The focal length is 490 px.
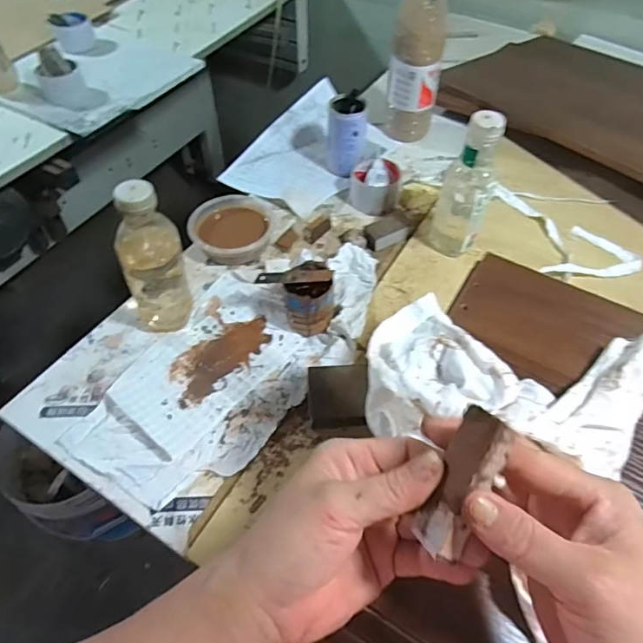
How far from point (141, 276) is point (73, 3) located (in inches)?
46.49

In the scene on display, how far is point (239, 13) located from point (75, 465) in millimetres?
1195

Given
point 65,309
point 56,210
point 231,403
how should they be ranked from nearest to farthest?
point 231,403, point 56,210, point 65,309

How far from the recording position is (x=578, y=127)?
2.876 feet

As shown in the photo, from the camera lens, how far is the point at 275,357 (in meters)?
0.639

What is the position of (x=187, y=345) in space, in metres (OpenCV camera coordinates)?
(-0.175, 0.032, 0.646)

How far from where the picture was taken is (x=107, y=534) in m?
1.198

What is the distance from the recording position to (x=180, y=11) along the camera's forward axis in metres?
1.290

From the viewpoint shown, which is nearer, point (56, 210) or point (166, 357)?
point (166, 357)

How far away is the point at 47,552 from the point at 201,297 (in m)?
0.921

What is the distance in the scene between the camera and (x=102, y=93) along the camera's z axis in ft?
3.323

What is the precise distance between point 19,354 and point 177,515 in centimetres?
146.4

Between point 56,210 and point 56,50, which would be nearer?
point 56,50

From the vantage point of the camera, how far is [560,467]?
0.229 metres

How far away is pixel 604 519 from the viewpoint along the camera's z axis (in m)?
0.213

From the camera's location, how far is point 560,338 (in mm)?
421

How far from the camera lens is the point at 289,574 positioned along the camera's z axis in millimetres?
226

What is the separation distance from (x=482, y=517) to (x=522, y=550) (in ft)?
0.063

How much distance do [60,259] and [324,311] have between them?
1.438 meters

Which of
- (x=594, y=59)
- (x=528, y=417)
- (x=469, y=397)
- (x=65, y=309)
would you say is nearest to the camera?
(x=528, y=417)

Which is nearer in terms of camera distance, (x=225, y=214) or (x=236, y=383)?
(x=236, y=383)

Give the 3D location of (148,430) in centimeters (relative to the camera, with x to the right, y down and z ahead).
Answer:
(-19.9, 12.6, 56.8)

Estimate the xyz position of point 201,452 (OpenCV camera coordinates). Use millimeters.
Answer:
(-136, 149, 559)
